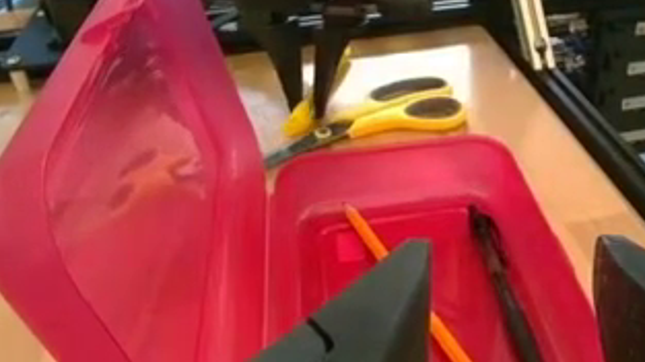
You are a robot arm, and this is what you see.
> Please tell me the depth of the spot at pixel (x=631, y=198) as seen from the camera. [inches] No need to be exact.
16 inches
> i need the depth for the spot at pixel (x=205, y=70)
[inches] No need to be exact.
13 inches
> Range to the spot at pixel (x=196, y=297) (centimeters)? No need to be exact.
27 centimeters
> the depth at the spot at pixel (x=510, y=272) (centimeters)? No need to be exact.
35 centimeters
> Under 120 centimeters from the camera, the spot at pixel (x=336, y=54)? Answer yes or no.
yes
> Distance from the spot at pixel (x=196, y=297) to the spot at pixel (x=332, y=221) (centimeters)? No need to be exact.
14 centimeters
